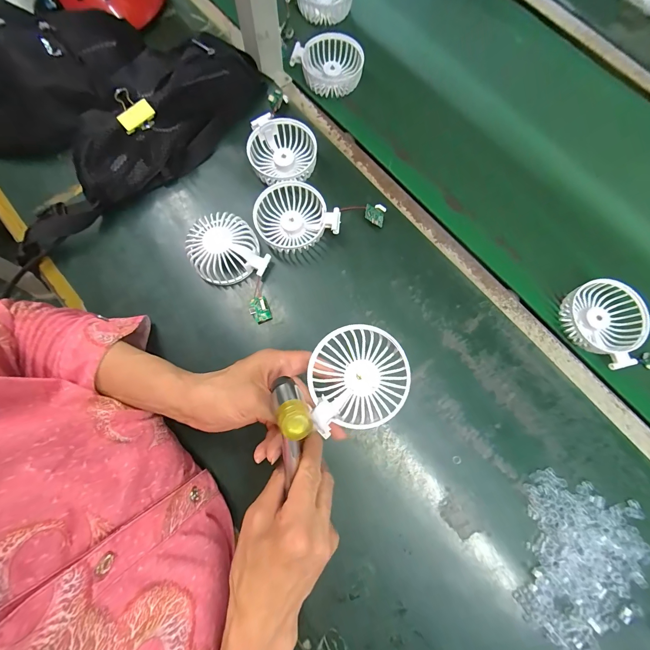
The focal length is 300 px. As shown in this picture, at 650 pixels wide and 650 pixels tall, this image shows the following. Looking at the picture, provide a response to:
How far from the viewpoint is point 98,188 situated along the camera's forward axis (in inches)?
14.79

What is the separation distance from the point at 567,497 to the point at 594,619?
0.367ft

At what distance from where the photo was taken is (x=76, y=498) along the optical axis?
204mm

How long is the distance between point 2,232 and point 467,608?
1.486 m

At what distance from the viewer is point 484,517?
0.335 m

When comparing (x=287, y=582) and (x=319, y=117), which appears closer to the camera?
(x=287, y=582)

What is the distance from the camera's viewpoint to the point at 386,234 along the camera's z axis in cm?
40.6

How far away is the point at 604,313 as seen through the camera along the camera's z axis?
37.6cm

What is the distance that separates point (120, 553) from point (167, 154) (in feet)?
1.436

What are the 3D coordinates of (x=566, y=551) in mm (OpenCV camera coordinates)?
(252, 237, 318)

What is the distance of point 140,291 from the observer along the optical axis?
0.386 metres

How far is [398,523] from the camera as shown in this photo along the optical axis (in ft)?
1.095

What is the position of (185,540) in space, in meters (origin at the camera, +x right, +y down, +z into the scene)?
(-0.115, 0.178, 0.252)

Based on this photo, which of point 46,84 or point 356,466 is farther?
point 46,84

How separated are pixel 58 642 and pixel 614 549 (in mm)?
475

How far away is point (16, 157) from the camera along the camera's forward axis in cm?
43.3

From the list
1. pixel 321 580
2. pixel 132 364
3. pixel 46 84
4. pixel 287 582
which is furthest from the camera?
pixel 46 84

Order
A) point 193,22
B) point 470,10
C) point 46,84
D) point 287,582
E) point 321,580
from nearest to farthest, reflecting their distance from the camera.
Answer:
point 287,582 < point 321,580 < point 46,84 < point 193,22 < point 470,10

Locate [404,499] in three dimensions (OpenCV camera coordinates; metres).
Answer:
(0.088, 0.193, 0.338)

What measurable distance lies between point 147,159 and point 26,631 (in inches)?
17.85

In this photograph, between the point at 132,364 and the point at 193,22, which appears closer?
the point at 132,364

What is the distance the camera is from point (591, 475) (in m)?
0.340

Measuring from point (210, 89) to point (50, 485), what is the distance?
0.460 m
